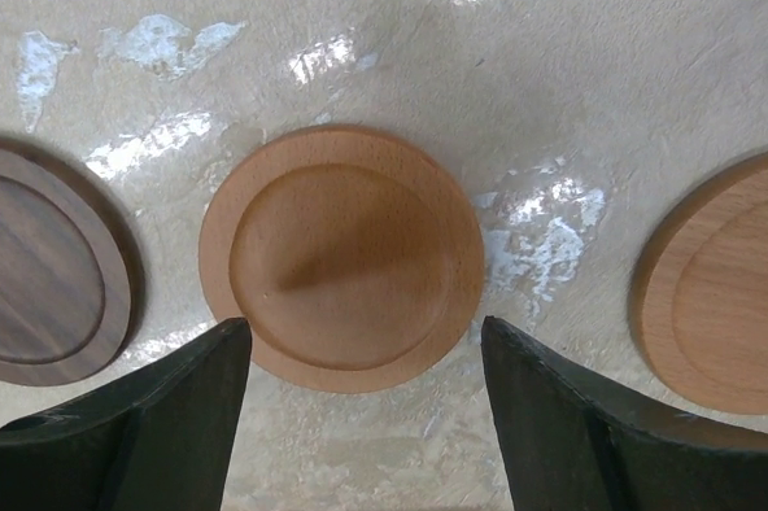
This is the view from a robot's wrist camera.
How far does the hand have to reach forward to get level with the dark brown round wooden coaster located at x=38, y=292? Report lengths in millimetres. 20 mm
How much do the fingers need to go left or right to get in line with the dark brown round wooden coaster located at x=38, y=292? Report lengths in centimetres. 11.0 cm to the left
